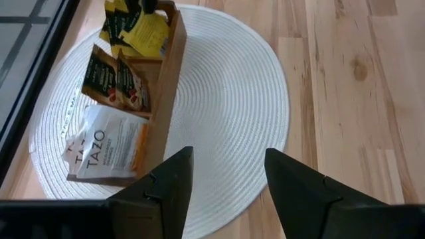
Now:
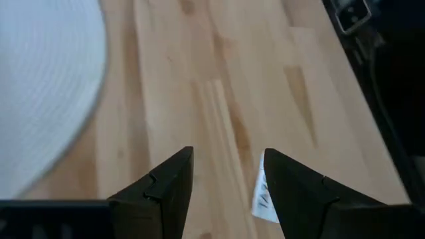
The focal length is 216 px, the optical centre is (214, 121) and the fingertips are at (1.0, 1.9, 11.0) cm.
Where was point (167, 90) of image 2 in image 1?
[337, 155]
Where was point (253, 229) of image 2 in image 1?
out of view
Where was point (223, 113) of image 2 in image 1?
[393, 182]
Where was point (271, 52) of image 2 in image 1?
out of view
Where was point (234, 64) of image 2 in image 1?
[411, 133]
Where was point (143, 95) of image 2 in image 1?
[317, 159]
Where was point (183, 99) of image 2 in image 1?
[352, 166]
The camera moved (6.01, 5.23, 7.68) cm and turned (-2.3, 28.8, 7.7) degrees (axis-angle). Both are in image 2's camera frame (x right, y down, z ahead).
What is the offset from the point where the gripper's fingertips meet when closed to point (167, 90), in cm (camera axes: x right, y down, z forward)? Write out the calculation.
Same point in image 1: (337, 155)
Lens distortion: small
Corrected for the turn = (337, 155) rotated by (2.3, -28.8, -7.7) degrees = (220, 134)
Disparity in x = 220 - 167 = 53 px
Pixels from centre = 220 - 214 = 6 px
Depth = (focal length × move right - pixels from centre × move ahead) / disparity = (216 × 6.01 - 6 × 7.68) / 53 = (1298.16 - 46.08) / 53 = 1252.08 / 53 = 23.6 cm
Right of the camera = (x - centre x) × depth / focal length = (167 - 214) × 23.6 / 216 = -5.1 cm
Down from the camera = (y - centre y) × depth / focal length = (90 - 121) × 23.6 / 216 = -3.4 cm
From the fingertips = (right, down, depth) - fingertips = (-5.1, -3.4, 23.6) - (1.0, 1.9, 11.0) = (-6.1, -5.3, 12.6) cm
Would closing now pinch that exact spot? no
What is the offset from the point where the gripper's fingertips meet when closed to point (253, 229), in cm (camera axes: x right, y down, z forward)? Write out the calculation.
Same point in image 1: out of view, so can't triangulate
Estimated depth ≈ 20.6 cm
Right of the camera = (x - centre x) × depth / focal length = (253 - 214) × 20.6 / 216 = 3.7 cm
Down from the camera = (y - centre y) × depth / focal length = (229 - 121) × 20.6 / 216 = 10.3 cm
From the fingertips = (right, down, depth) - fingertips = (3.7, 10.3, 20.6) - (1.0, 1.9, 11.0) = (2.7, 8.4, 9.6) cm
Would closing now pinch that exact spot? no
